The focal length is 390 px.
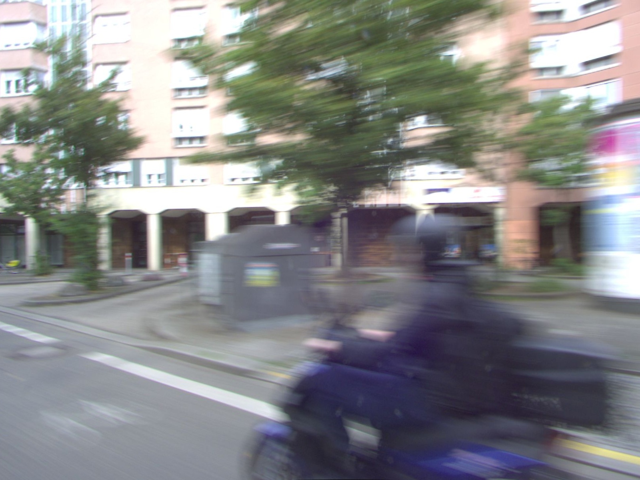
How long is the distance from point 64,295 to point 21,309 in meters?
1.39

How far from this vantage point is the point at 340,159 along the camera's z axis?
703 cm

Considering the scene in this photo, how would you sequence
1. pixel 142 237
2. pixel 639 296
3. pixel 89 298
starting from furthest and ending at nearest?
pixel 142 237
pixel 89 298
pixel 639 296

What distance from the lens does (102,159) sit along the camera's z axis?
44.0 feet

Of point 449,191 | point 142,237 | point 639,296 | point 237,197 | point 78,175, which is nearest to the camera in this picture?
point 639,296

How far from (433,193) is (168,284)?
1343cm

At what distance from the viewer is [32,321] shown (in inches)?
347

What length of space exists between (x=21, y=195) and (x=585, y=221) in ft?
93.8

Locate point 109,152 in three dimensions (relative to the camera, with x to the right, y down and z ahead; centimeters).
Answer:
(-682, -274, 1322)

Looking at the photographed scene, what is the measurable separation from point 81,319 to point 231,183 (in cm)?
1462

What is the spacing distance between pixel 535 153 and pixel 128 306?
37.1ft

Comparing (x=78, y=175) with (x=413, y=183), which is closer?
(x=78, y=175)

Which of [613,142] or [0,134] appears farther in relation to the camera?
[0,134]

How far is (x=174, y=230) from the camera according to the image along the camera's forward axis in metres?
25.7

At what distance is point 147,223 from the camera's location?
27860mm

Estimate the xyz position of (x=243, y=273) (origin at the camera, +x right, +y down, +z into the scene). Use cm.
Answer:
(-127, 55, 666)

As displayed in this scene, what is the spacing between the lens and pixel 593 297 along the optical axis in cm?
1002

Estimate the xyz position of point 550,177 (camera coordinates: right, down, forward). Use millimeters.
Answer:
(9529, -2509, 15777)

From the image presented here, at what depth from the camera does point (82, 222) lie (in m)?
12.9

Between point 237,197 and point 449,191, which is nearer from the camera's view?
point 449,191

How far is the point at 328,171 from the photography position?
23.7 feet

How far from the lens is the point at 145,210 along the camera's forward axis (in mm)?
23267

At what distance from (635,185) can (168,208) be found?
2157 centimetres
